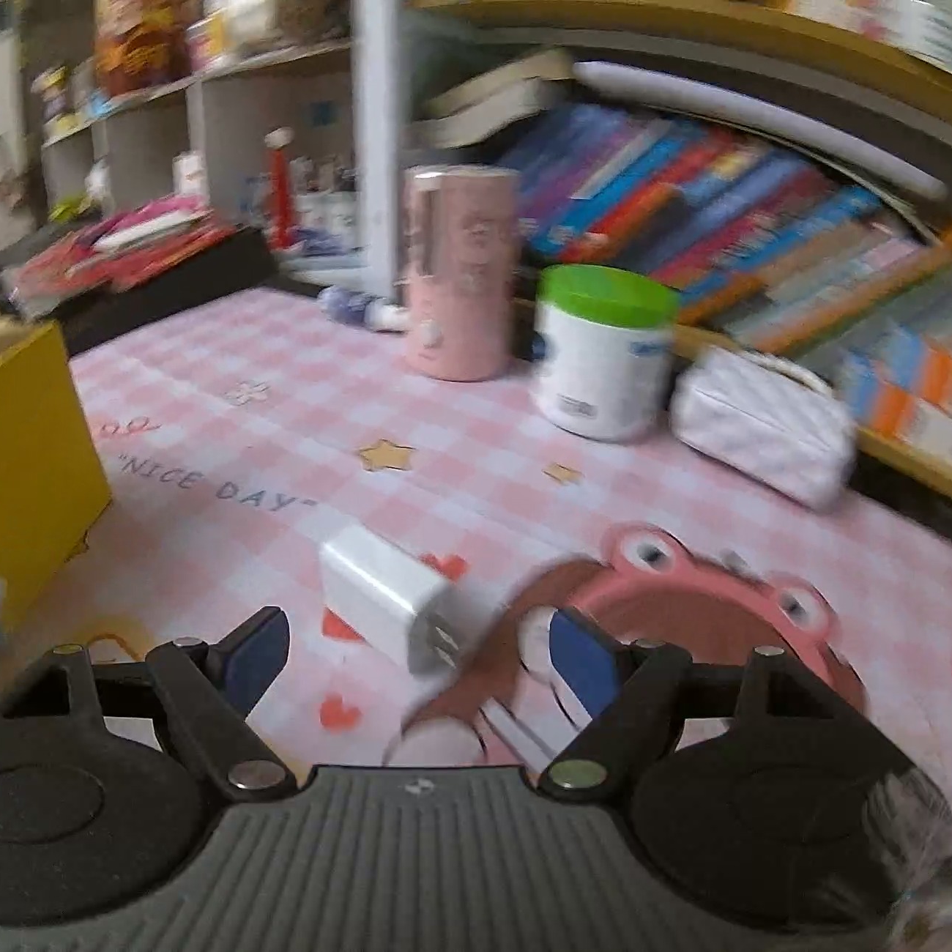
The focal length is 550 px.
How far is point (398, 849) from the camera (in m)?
0.045
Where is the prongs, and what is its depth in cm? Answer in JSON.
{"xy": [444, 637], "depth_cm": 21.6}
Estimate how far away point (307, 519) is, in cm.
29.4
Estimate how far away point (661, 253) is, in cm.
41.2
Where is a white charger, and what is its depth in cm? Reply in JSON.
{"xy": [385, 594], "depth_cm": 19.8}
